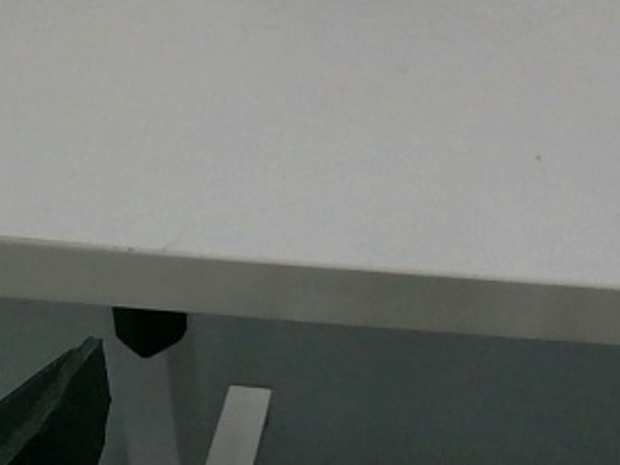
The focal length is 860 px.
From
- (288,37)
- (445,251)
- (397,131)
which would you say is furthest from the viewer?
(288,37)

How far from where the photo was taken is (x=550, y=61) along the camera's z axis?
45.6cm

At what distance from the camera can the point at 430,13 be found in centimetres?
51.6

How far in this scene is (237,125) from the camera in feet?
1.262

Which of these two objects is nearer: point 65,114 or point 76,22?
point 65,114

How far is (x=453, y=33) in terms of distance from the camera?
48.8 cm

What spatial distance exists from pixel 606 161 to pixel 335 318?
0.470ft

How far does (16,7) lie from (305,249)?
30.5 cm

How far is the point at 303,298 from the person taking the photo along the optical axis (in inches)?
11.89

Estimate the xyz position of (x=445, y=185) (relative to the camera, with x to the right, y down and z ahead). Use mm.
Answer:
(55, -19, 341)

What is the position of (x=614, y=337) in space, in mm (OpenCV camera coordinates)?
(107, 37, 294)

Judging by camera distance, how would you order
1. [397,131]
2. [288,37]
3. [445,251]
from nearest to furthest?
[445,251]
[397,131]
[288,37]

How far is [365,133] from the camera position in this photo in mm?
380

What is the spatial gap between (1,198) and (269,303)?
4.43 inches

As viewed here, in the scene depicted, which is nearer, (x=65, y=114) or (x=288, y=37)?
(x=65, y=114)

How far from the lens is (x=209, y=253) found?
29.9 cm

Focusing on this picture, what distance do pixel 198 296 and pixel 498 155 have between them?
144mm

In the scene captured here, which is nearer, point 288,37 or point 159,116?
point 159,116

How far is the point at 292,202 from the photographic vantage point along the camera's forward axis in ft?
1.079

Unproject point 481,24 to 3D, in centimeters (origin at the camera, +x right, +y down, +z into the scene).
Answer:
(10.3, -12.4, 50.3)

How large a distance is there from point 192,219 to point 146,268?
1.02 inches

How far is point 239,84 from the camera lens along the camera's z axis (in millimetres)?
424
